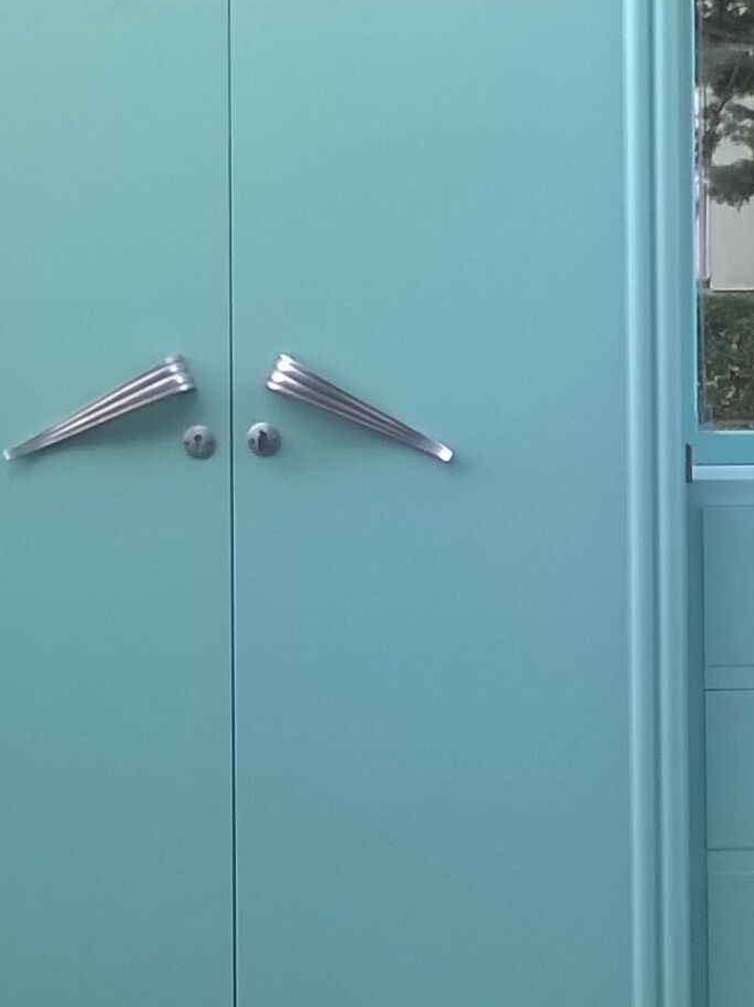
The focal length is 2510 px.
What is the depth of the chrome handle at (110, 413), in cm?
268.0
